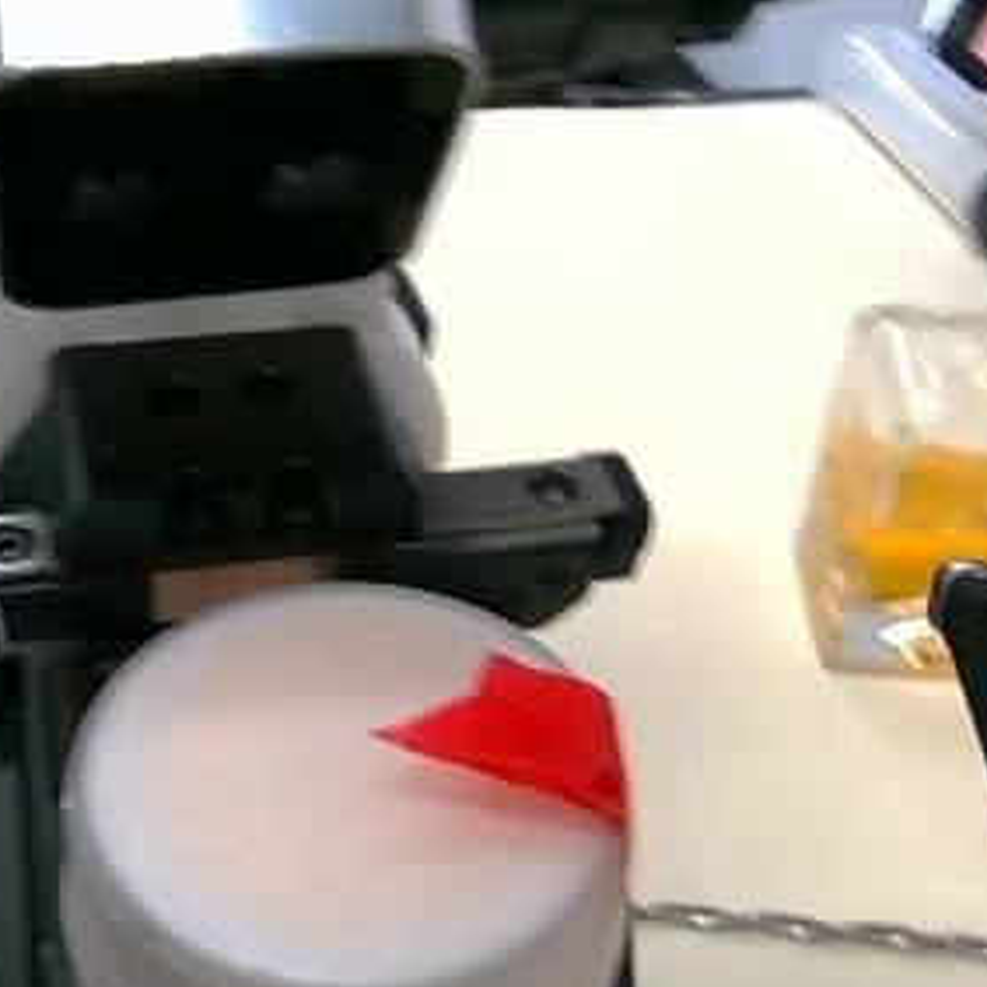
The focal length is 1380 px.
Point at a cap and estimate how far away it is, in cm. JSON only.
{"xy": [344, 946], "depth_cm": 8.0}
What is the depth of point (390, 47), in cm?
9.9
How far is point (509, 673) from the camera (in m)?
0.099
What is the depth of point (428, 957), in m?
0.081
